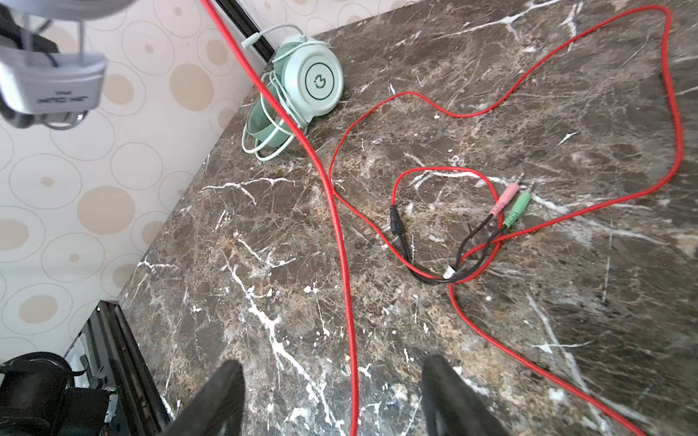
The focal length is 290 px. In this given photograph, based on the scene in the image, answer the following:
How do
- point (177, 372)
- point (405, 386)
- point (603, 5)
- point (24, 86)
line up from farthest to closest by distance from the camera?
1. point (177, 372)
2. point (603, 5)
3. point (405, 386)
4. point (24, 86)

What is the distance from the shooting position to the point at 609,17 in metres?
0.301

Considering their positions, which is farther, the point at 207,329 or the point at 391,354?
the point at 207,329

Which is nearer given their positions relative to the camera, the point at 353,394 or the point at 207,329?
the point at 353,394

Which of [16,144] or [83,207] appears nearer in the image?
[16,144]

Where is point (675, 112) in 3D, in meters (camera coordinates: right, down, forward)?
(0.248, -0.076, 0.233)

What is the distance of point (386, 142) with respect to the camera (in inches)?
15.33

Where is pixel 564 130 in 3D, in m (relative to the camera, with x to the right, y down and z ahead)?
(0.195, -0.075, 0.274)

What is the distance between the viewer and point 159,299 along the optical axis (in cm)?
52.3

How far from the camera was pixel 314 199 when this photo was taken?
1.362 feet

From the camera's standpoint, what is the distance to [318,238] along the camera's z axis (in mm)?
378

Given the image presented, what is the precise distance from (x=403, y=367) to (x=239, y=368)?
198 mm

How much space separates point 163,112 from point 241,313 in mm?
542

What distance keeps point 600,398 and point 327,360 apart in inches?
8.12

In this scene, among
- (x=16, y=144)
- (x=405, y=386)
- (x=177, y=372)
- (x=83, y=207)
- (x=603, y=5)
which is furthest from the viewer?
(x=83, y=207)

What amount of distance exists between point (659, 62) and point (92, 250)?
0.936m

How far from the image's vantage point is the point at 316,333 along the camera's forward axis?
31.7 centimetres

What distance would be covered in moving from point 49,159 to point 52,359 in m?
0.377

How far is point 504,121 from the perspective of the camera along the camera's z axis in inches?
12.23

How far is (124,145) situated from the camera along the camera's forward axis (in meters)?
0.629

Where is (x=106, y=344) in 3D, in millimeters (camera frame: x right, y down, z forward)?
(-470, 229, 551)

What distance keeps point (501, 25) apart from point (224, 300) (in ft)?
1.675

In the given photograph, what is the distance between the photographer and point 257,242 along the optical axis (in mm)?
442
